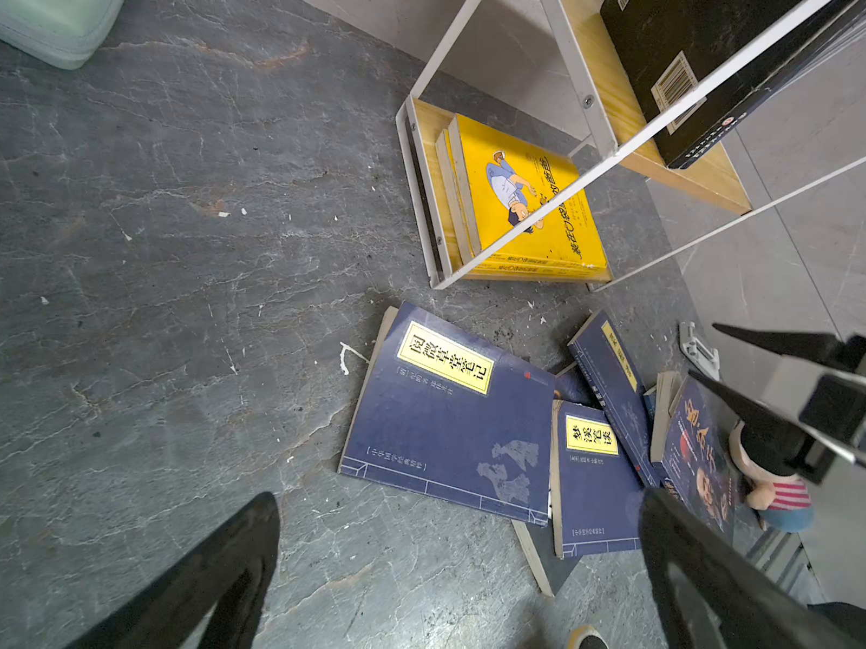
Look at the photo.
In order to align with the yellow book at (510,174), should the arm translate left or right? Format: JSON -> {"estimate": "right"}
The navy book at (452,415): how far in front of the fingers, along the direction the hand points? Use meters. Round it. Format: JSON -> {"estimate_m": 0.18}
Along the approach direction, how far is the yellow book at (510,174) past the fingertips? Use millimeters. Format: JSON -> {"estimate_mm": 361}
